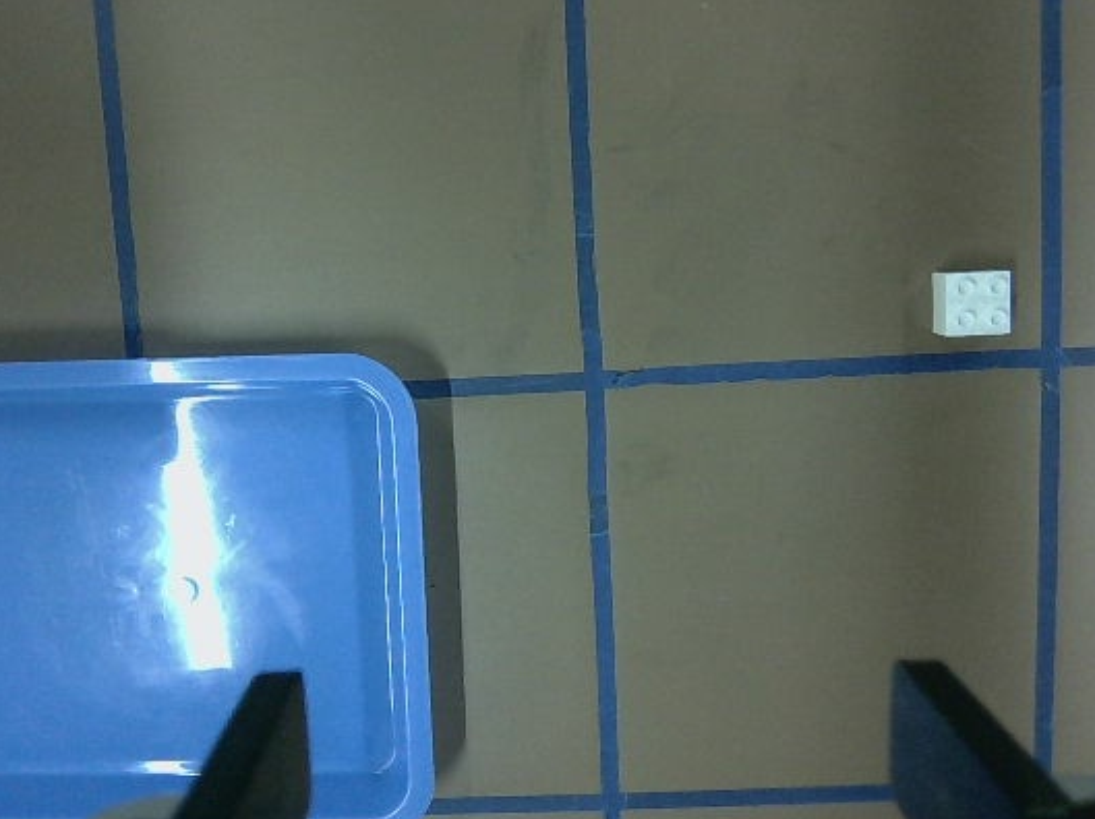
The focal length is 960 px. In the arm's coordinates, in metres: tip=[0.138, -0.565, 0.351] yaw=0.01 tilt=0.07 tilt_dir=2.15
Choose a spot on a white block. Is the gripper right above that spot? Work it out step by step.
White block: pixel (969, 300)
Where the gripper would land: (572, 414)
Gap right in the picture ≈ 0.199 m
Gap up in the picture ≈ 0.056 m
Picture right, in the arm's axes = (cos(yaw), sin(yaw)) = (cos(0.01), sin(0.01)) = (1.000, 0.010)
Picture up, in the arm's axes = (-sin(yaw), cos(yaw)) = (-0.010, 1.000)
Move = gap right × picture right + gap up × picture up = 0.199 × (1.000, 0.010) + 0.056 × (-0.010, 1.000) = (0.198, 0.058) m
New position = tip + move = (0.138, -0.565) + (0.198, 0.058) = (0.336, -0.507) m
Length of the move = √(0.198² + 0.058²) = 0.206 m
Lined up (within 0.02 m)? 0.206 ≥ 0.02, so no
